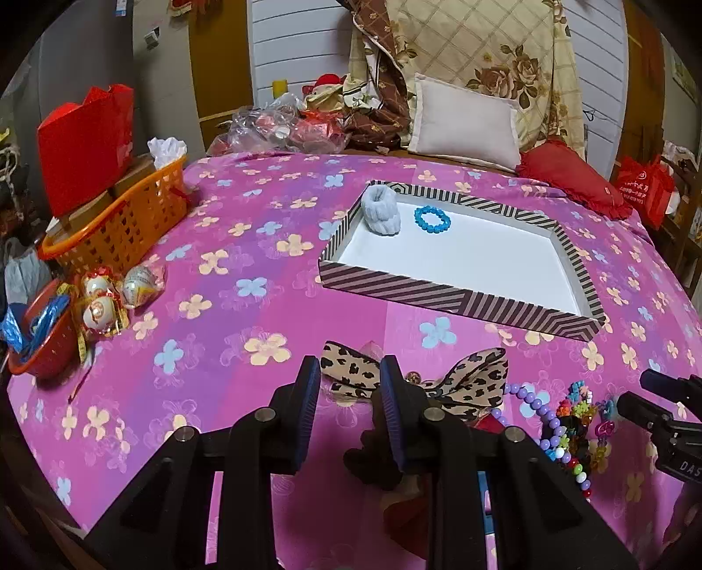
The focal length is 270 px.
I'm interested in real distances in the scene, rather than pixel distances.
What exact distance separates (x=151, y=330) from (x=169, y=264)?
119mm

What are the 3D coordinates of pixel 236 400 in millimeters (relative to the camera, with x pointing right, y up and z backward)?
(-97, -89, -200)

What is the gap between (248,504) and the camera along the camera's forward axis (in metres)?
0.043

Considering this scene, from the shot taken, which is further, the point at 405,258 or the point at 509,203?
the point at 509,203

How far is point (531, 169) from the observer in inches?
25.74

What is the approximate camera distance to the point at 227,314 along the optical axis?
0.268 metres

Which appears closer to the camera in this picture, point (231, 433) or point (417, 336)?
point (231, 433)

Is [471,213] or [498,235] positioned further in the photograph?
[471,213]

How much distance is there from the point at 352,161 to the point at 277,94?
645mm

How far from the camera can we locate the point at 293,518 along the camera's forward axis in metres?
0.134

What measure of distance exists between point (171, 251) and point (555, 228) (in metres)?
0.633

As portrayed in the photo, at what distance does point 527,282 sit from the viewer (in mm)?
293

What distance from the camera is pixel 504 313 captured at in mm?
236

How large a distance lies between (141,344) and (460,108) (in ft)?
3.522

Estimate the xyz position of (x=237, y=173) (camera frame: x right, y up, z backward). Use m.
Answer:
(-0.277, 0.294, -0.568)

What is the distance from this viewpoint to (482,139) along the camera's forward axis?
2.348ft

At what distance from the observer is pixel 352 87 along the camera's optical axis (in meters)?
0.765

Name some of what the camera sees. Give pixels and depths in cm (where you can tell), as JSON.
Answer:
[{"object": "dark brown scrunchie", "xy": [373, 456], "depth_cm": 15.2}, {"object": "leopard-print fabric bow", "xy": [412, 377]}]
